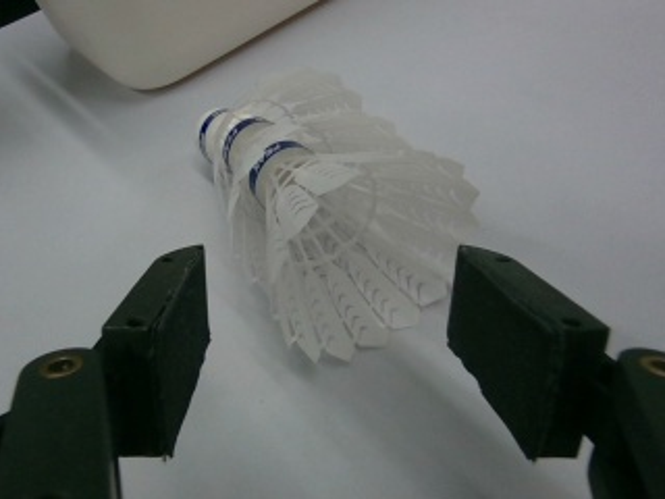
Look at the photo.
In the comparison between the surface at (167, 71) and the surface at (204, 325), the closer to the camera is the surface at (204, 325).
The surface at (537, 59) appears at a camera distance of 223 millimetres.
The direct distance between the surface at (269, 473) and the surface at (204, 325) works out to 51 millimetres.
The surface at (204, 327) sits 96 millimetres from the camera.
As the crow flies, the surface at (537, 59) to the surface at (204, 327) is 208 millimetres.
